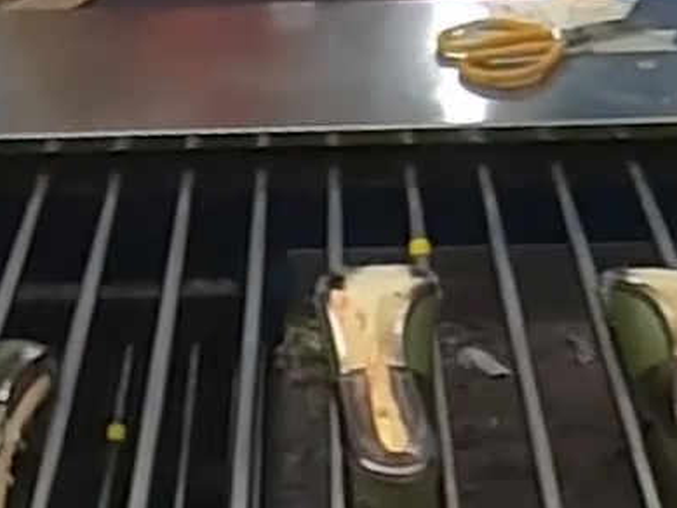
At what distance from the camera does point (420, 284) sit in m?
0.77

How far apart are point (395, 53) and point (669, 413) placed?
0.94m

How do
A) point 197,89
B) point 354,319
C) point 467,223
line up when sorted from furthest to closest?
1. point 197,89
2. point 467,223
3. point 354,319

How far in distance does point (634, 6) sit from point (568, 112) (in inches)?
6.25

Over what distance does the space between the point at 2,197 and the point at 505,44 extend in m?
0.46

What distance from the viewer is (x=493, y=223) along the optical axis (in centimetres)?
92.3

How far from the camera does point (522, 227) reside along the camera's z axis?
0.93 metres

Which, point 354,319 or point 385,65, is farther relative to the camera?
point 385,65

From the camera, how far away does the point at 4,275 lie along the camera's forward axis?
87.9cm

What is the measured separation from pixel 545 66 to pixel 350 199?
21.7 cm

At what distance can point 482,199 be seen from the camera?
0.94 meters

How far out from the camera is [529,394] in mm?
773

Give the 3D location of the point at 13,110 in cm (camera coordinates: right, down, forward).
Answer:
(-36.8, -16.2, 127.2)

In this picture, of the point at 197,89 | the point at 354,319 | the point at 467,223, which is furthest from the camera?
the point at 197,89

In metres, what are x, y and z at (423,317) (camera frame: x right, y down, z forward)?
(0.056, 0.041, 0.753)

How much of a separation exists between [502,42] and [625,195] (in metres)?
0.19

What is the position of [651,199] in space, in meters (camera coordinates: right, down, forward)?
(0.253, -0.045, 0.936)

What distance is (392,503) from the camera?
712mm

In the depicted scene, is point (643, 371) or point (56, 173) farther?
point (56, 173)

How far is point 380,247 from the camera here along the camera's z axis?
2.947 feet

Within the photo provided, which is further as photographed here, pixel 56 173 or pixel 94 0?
pixel 94 0

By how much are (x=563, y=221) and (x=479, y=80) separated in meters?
0.14

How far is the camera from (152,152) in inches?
38.54
